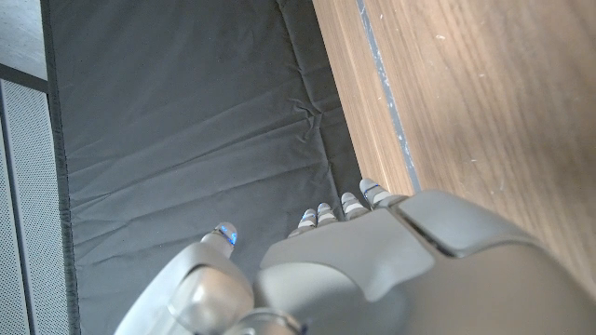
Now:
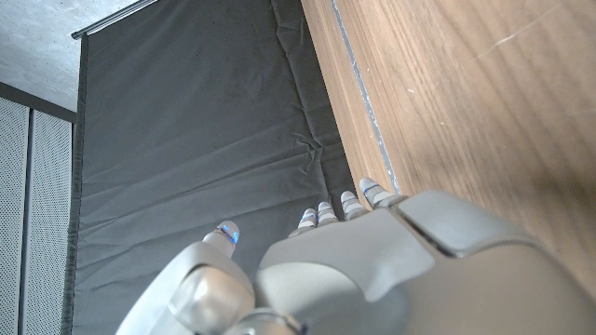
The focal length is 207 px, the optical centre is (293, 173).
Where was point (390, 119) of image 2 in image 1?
[407, 76]
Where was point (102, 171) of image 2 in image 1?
[87, 145]
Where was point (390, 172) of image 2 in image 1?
[401, 137]
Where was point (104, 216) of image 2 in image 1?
[95, 192]
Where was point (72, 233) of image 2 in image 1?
[63, 210]
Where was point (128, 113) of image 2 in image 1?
[107, 79]
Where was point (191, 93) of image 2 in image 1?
[175, 55]
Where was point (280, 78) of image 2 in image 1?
[274, 35]
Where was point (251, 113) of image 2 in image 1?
[244, 76]
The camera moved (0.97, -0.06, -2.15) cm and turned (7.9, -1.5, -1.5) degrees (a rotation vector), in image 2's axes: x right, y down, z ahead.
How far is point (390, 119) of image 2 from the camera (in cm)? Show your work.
Match in image 1: (407, 76)
Lens distortion: small, but non-square pixels can throw off triangulation
Estimated depth ≈ 22.2 cm
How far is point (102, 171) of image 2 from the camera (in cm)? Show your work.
Match in image 1: (87, 145)
Lens distortion: small
Corrected for the turn = (87, 145) rotated by (-7.9, 1.5, 1.5) degrees = (100, 169)
Shift in x = 100 - 102 = -2 px, too small to triangulate
Estimated depth ≈ 64.6 cm
